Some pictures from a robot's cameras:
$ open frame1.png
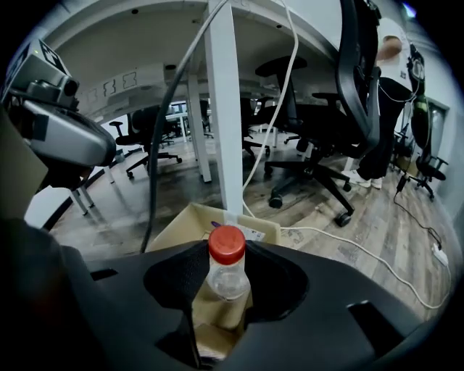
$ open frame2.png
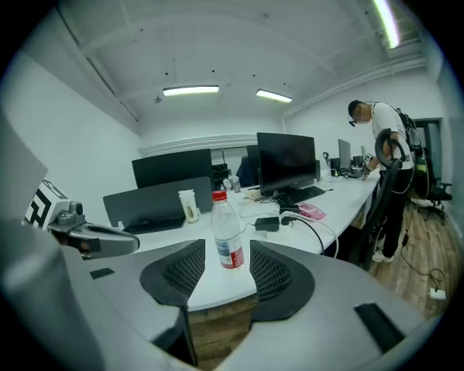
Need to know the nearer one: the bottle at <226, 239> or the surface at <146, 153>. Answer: Comparing the bottle at <226, 239> with the surface at <146, 153>, the nearer to the camera is the bottle at <226, 239>.
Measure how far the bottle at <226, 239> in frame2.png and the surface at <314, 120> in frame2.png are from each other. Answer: The bottle at <226, 239> in frame2.png and the surface at <314, 120> in frame2.png are 4103 millimeters apart.
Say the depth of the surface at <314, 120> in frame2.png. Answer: In camera coordinates, the surface at <314, 120> in frame2.png has a depth of 2584 millimeters.
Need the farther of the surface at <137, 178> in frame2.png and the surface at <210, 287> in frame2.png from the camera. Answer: Measured from the camera, the farther of the surface at <137, 178> in frame2.png and the surface at <210, 287> in frame2.png is the surface at <137, 178> in frame2.png.
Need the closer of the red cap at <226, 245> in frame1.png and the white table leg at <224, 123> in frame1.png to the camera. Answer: For the red cap at <226, 245> in frame1.png versus the white table leg at <224, 123> in frame1.png, closer to the camera is the red cap.
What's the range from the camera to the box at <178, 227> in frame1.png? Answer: Measured from the camera, the box at <178, 227> in frame1.png is 305 millimeters away.
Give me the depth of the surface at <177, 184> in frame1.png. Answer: The surface at <177, 184> in frame1.png lies at roughly 807 millimeters from the camera.
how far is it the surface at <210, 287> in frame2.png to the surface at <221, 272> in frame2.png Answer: The vector from the surface at <210, 287> in frame2.png to the surface at <221, 272> in frame2.png has a length of 55 millimeters.
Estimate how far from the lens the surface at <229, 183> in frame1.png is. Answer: The surface at <229, 183> in frame1.png sits 274 millimeters from the camera.
